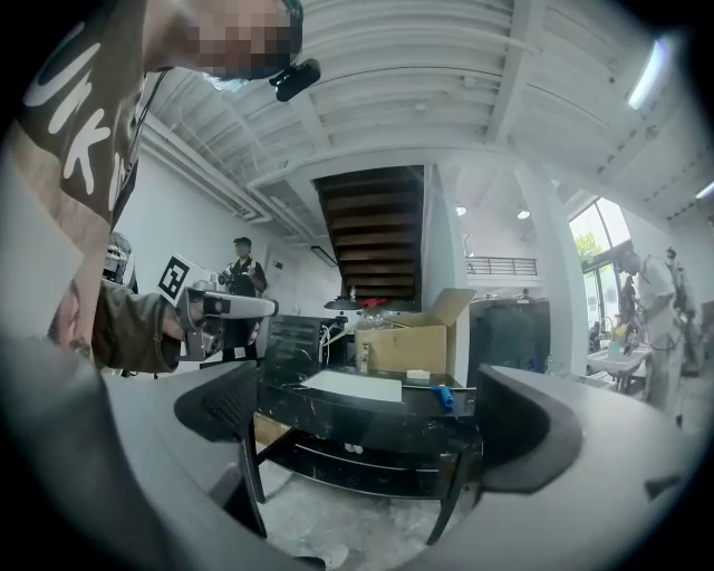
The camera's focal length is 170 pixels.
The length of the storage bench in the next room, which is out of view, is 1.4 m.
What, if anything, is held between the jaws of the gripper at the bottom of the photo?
The gripper's jaws are open and aren't holding anything.
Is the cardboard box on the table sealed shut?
No, its flaps are open.
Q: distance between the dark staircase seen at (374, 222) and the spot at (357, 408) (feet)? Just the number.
6.9
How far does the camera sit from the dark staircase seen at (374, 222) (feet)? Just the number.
7.1
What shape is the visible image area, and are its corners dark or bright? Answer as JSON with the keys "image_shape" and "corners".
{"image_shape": "round", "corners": "dark"}
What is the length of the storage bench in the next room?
The storage bench in the next room is 1.4 m long.
